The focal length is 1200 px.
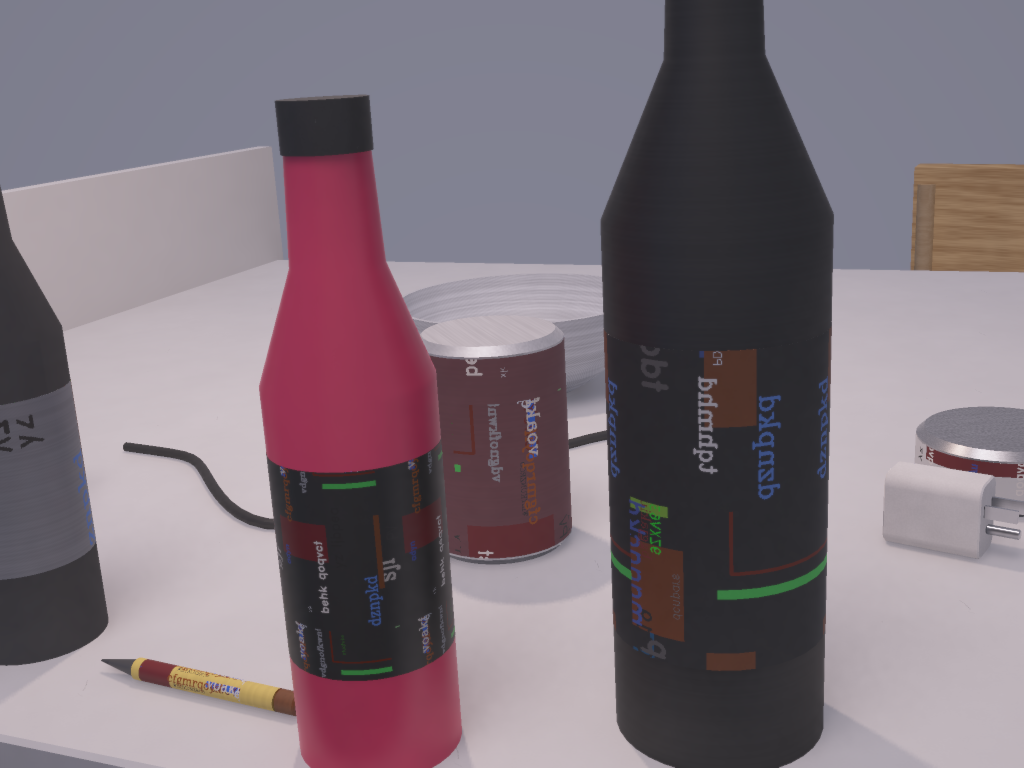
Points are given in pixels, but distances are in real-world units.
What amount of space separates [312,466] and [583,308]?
0.57 metres

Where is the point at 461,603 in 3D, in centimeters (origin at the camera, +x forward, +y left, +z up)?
(54.7, 2.3, -10.0)

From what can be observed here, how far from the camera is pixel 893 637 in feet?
1.63

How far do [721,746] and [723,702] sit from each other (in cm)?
1.7

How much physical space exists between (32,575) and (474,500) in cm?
19.8

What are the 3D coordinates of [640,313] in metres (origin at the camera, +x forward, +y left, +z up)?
(0.378, -0.041, 0.022)

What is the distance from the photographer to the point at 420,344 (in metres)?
0.40

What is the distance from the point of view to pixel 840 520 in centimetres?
61.6

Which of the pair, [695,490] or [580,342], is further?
[580,342]

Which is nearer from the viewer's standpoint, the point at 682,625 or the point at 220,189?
the point at 682,625

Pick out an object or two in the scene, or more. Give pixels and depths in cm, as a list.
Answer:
- pen (208,684): 47.4 cm
- can (503,436): 56.5 cm

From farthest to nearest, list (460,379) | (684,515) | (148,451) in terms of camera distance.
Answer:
1. (148,451)
2. (460,379)
3. (684,515)

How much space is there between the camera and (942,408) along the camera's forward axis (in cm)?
78.6

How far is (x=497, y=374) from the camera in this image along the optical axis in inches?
21.90

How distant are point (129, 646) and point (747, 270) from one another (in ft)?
1.06

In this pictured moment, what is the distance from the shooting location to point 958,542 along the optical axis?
0.56 meters

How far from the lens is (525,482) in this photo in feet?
1.88

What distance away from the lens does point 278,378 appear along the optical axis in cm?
38.7
